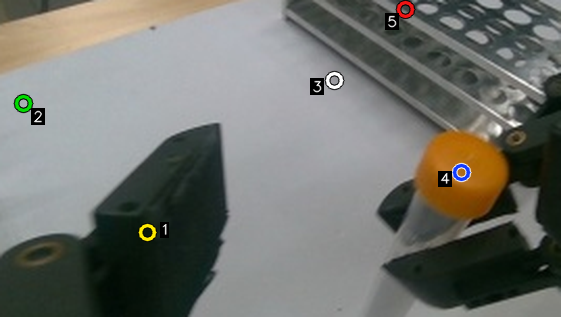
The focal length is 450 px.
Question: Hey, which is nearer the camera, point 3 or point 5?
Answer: Point 5.

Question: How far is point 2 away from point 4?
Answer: 12.5 inches.

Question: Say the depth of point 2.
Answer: 13.1 inches.

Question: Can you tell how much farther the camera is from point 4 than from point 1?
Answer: 1.4 inches.

